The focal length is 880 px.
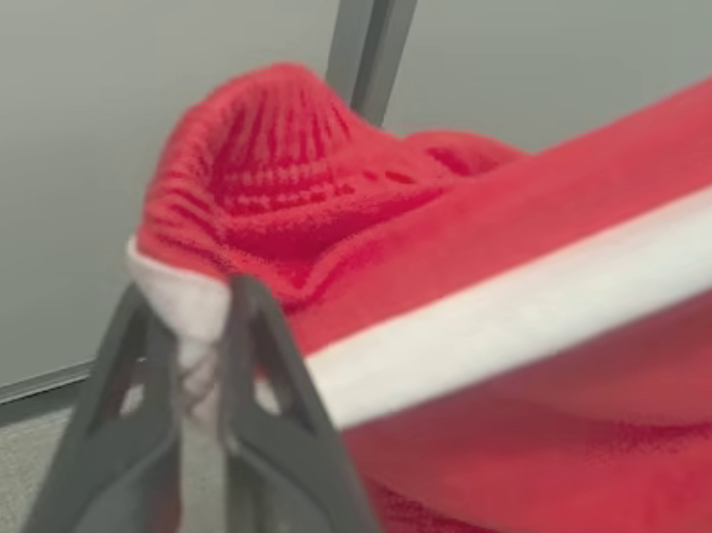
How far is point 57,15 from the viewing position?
1.382ft

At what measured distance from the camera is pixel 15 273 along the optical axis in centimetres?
53.3

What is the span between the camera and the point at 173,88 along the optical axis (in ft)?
1.61

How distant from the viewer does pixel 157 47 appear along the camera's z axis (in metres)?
0.47

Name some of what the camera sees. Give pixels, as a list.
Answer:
- red shorts [678, 448]

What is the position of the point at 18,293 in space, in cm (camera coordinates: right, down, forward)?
(-21.5, 1.9, 54.8)

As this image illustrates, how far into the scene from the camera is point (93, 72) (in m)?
0.46

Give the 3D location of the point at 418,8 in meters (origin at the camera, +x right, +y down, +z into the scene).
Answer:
(0.039, -0.161, 0.554)

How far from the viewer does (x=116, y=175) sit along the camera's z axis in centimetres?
51.6

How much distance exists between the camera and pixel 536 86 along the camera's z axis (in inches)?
26.13

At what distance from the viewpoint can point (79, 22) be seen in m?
0.43
